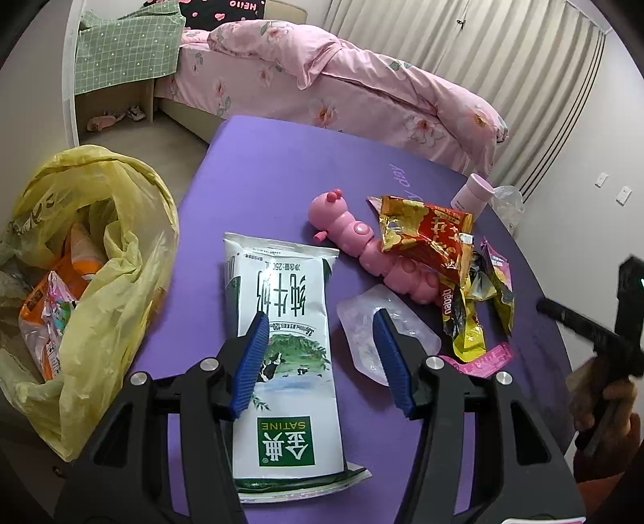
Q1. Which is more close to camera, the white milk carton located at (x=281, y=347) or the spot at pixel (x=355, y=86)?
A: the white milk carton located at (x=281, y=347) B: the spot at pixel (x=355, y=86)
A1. A

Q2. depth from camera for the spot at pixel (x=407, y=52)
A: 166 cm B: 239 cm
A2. A

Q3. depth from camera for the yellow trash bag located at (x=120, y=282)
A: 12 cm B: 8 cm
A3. A

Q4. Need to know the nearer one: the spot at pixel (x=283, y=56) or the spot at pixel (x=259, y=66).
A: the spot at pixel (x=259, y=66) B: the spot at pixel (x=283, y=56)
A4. B

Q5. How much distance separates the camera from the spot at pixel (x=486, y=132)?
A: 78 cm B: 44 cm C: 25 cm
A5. B

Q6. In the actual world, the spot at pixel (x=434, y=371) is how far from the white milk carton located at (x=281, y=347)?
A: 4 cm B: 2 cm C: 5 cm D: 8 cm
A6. D

